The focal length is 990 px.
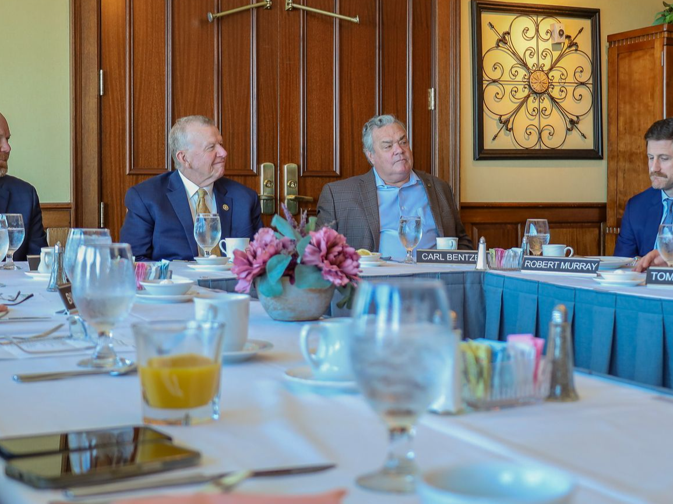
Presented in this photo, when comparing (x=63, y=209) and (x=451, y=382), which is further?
(x=63, y=209)

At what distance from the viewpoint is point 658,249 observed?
2683 millimetres

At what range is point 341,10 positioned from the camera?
17.7ft

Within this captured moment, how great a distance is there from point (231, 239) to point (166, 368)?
2.56 m

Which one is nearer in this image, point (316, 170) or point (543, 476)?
point (543, 476)

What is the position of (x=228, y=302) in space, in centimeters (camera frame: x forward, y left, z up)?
(152, 16, -8)

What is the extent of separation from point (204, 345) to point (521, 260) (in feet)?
7.12

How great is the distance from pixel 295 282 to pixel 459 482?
53.1 inches

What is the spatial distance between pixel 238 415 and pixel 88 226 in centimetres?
397

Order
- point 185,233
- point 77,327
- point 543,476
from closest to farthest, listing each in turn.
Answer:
point 543,476, point 77,327, point 185,233

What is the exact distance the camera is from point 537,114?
5.91 m

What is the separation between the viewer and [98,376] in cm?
138

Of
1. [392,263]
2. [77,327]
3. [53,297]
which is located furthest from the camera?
[392,263]

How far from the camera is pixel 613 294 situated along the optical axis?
2.56m

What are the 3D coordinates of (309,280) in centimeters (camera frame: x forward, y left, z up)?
(189, 5, -5)

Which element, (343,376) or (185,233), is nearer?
(343,376)

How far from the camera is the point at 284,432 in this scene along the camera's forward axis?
106 centimetres

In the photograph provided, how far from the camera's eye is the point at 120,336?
5.75 feet

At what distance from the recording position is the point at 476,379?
115 cm

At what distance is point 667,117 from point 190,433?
17.0 feet

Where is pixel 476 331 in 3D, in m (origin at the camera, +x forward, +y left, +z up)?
(3.10, -0.44, -0.25)

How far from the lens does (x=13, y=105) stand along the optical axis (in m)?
4.75

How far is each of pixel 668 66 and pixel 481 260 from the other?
3.03 m
